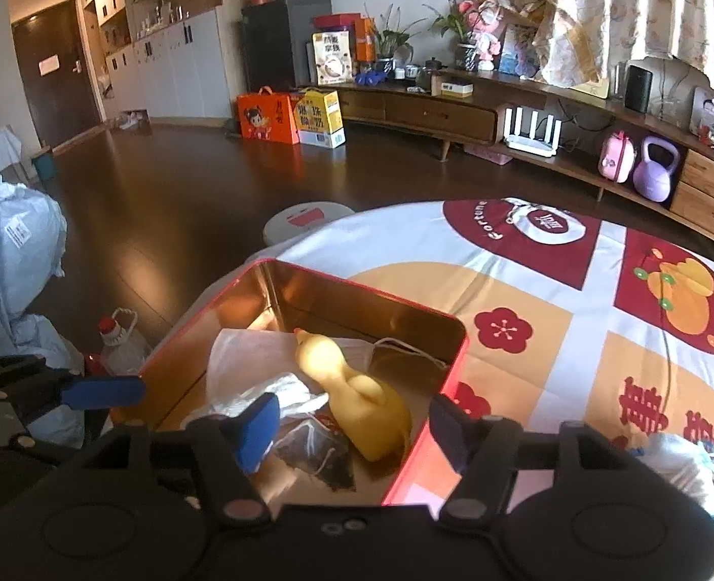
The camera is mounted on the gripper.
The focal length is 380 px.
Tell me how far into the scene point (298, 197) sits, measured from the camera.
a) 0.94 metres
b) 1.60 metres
b) 1.60 metres
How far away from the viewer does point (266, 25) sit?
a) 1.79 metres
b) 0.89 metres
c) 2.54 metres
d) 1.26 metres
a) 1.79 metres
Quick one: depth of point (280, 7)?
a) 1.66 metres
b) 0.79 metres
a) 1.66 metres
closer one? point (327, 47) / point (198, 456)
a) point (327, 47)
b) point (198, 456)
b) point (198, 456)
